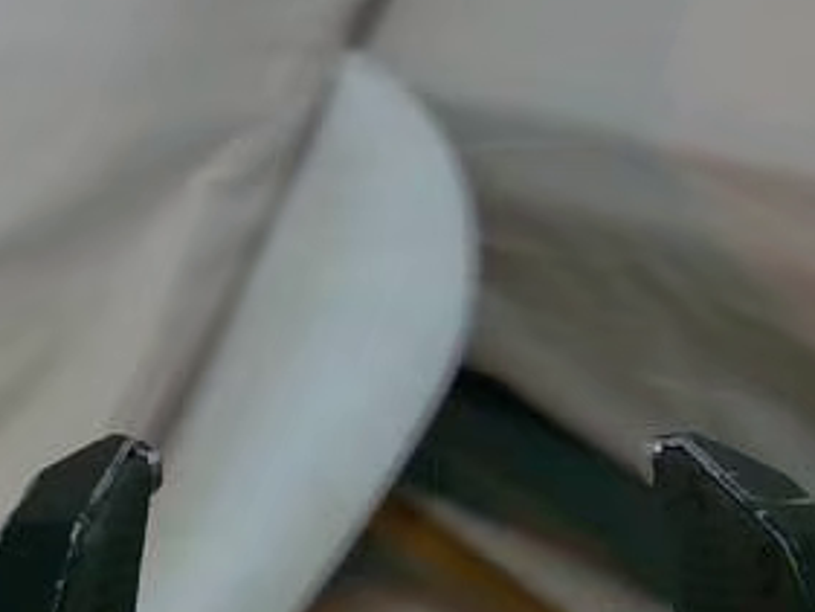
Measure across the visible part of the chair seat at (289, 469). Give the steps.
Physical size ≈ 7.2 cm
Edges: (182, 418), (374, 509)
Apparent size = √((374 − 182)² + (509 − 418)²) = 212 px
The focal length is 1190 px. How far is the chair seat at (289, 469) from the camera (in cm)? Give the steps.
Depth = focal length × physical size ÷ apparent size = 1190 × 7.2 ÷ 212 = 40.4 cm
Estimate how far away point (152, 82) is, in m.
0.383
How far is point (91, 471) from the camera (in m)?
0.099
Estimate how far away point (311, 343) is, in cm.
42.3
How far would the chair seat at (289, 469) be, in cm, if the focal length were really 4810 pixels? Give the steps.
Depth = focal length × physical size ÷ apparent size = 4810 × 7.2 ÷ 212 = 163.4 cm
